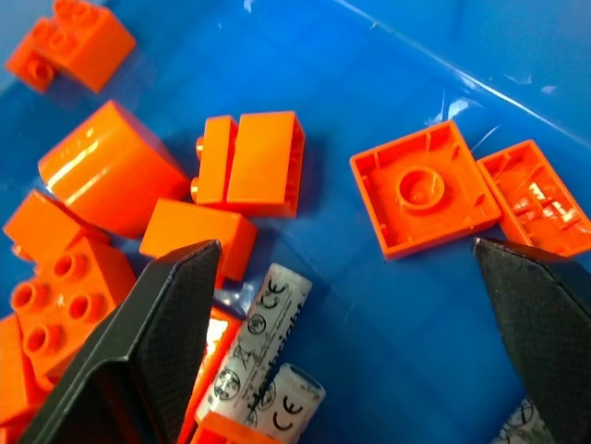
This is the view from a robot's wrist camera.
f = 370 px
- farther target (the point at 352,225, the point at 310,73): The point at 310,73
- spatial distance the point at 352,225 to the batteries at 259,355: 2 inches
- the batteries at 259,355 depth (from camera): 4 inches
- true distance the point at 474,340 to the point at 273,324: 2 inches
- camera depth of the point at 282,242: 5 inches
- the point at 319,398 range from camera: 4 inches
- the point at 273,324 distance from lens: 4 inches
